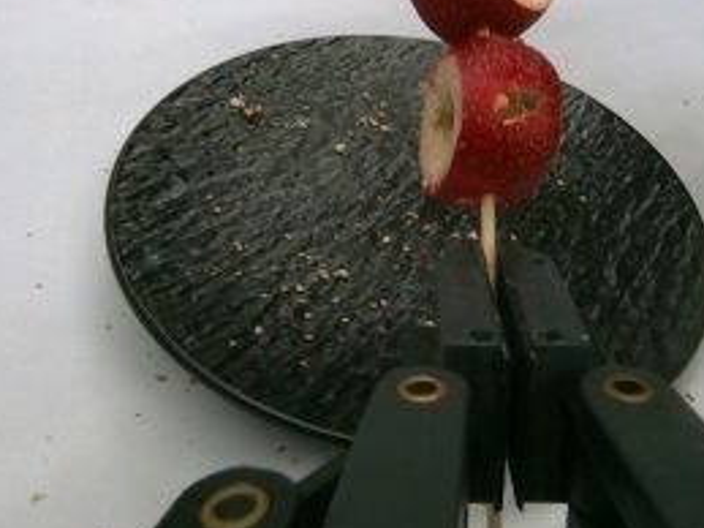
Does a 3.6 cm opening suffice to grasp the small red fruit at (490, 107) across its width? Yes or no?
yes
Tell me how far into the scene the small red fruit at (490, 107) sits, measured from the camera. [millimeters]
84 mm
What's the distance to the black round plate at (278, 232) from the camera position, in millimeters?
200 mm
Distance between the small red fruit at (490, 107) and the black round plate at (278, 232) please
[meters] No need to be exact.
0.13 m
